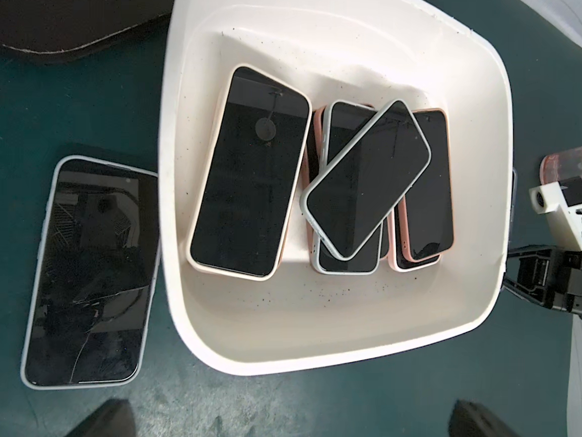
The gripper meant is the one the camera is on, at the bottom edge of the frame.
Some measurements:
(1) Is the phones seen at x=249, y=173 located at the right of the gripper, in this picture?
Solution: no
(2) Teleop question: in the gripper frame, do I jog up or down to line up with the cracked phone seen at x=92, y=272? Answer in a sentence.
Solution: In the end effector's frame, pointing straight at the cracked phone seen at x=92, y=272 requires the gripper to move down.
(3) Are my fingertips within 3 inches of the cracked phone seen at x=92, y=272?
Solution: no
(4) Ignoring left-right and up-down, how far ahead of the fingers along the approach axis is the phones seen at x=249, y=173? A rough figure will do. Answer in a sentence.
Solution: The fingertips would come level with the phones seen at x=249, y=173 after a forward move of 19 centimeters.
